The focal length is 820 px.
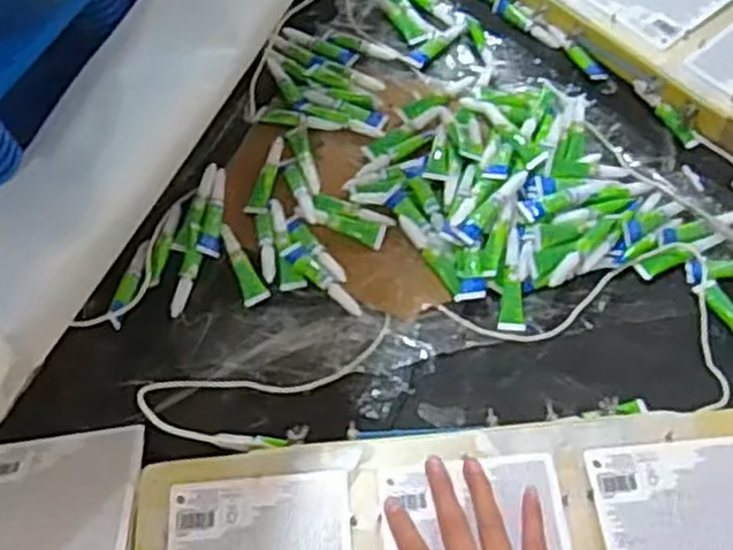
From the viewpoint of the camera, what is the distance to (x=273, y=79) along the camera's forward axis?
0.769m

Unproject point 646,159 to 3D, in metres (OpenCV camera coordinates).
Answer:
(0.247, -0.102, 0.719)

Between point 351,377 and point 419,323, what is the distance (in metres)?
0.068

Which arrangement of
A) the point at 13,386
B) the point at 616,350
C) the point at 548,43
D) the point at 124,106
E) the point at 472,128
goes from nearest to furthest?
1. the point at 13,386
2. the point at 124,106
3. the point at 616,350
4. the point at 472,128
5. the point at 548,43

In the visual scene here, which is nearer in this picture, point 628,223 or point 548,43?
point 628,223

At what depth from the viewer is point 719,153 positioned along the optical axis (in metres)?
0.712

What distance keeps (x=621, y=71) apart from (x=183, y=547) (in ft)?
1.808

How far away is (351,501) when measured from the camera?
1.771ft

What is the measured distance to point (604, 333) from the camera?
2.086ft

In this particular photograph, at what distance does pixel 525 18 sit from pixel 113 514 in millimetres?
581

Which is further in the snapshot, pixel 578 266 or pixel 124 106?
pixel 578 266

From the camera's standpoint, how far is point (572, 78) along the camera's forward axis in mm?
782

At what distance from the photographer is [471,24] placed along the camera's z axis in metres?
0.812

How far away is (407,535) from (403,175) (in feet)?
0.979

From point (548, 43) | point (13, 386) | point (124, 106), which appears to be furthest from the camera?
point (548, 43)

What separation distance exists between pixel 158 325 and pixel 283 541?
20.9 cm

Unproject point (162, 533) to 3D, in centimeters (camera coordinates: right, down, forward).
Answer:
(-12.9, 16.3, 53.4)

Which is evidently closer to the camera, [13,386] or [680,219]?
[13,386]

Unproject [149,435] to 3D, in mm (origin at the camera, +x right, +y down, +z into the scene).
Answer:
(-156, 115, 602)

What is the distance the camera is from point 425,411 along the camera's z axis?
2.019 feet

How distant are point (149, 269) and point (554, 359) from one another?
328 mm

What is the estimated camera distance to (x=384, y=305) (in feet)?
2.138

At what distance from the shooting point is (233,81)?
1.970ft
